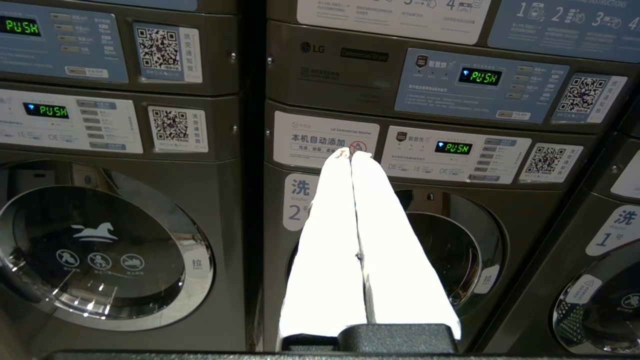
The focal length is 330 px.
If a laser pointer's dot moved from the matt white label at (52, 120) to the square code sticker at (178, 124) on a screen displaying this picture, would it travel left or right? -> Right
Which piece, right or left, would the square code sticker at (178, 124) land in if the picture were sliced top to bottom at a point between the QR sticker at (585, 88) and the square code sticker at (178, 124)? -> Left
In the camera's image, would moving the matt white label at (52, 120) straight to the right head it toward the QR sticker at (585, 88)? -> Yes
